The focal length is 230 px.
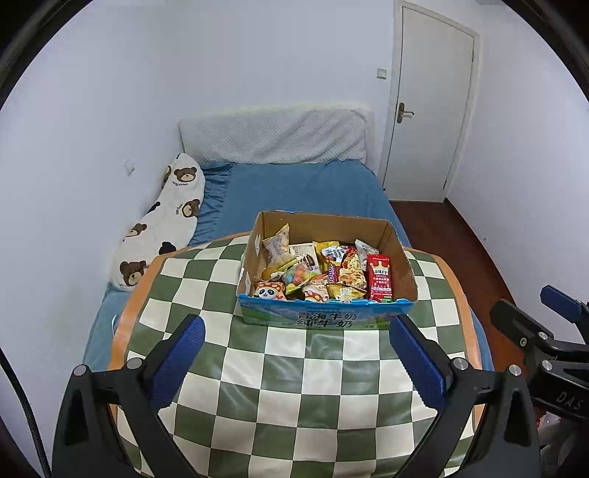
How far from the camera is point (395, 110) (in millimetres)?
1485

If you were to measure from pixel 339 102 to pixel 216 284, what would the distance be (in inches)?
64.51

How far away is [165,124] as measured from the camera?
1.270 m

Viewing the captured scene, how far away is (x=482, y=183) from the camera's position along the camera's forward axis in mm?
1498

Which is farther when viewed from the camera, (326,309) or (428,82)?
(428,82)

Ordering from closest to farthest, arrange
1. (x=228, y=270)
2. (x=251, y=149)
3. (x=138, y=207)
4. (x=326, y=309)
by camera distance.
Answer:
1. (x=326, y=309)
2. (x=228, y=270)
3. (x=138, y=207)
4. (x=251, y=149)

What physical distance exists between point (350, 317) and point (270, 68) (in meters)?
1.689

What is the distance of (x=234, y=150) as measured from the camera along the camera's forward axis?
1654 mm

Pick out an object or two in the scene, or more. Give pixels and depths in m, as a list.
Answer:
- bear-print pillow (166, 221): 1.159 m
- blue sheet (302, 188): 1.433 m
- red packet (380, 278): 0.503 m
- white door (427, 107): 1.420 m
- colourful candy bag (300, 274): 0.479 m
- panda packet (269, 291): 0.461 m

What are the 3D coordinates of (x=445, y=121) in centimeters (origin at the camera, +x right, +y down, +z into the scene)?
(139.7, -118.3, 149.0)

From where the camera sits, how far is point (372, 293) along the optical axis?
1.589 ft

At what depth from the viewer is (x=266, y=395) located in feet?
1.214

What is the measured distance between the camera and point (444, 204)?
2.172 metres

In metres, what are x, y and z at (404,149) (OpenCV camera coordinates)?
(1.013, -0.916, 1.748)

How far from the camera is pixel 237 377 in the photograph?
386 millimetres

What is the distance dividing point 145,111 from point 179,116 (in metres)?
0.456

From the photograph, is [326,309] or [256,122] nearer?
[326,309]

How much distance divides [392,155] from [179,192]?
1797mm
